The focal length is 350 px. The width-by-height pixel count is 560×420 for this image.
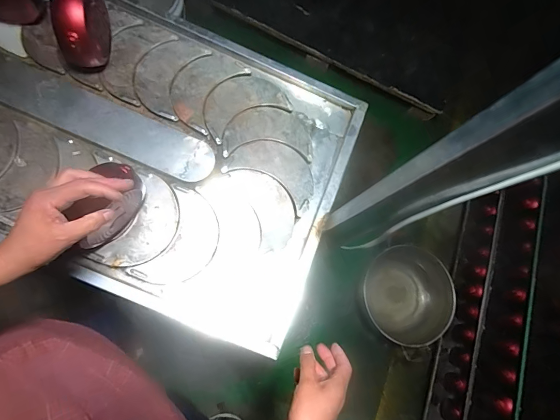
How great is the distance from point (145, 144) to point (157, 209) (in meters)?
0.124

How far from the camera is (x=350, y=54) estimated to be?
5.154 feet

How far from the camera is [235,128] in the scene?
706 millimetres

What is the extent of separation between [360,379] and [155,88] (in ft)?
3.950

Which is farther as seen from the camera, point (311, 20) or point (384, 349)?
point (311, 20)

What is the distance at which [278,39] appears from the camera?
1.476 m

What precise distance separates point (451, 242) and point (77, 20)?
54.72 inches

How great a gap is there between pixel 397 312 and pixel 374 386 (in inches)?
11.95

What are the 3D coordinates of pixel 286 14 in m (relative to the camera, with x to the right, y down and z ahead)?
(0.026, -0.831, 1.506)

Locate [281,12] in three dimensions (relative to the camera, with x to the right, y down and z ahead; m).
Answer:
(0.004, -0.838, 1.502)

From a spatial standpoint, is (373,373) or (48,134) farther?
(373,373)

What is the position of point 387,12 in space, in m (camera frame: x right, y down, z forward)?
(0.433, -0.802, 1.434)

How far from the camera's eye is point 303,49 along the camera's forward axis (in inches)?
58.78

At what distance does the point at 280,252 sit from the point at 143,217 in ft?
0.836

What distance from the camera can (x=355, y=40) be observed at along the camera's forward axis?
5.044ft

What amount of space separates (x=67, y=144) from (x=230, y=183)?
29.7 cm

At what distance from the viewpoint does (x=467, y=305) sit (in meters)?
1.234

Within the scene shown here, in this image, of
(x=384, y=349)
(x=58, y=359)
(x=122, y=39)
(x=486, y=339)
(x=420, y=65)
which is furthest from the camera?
(x=420, y=65)

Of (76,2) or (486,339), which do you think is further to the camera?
(486,339)

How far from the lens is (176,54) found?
28.31 inches

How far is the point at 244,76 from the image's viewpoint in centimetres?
73.5

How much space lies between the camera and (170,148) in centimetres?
65.8

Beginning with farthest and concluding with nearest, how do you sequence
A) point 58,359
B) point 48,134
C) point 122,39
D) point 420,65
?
point 420,65, point 122,39, point 48,134, point 58,359
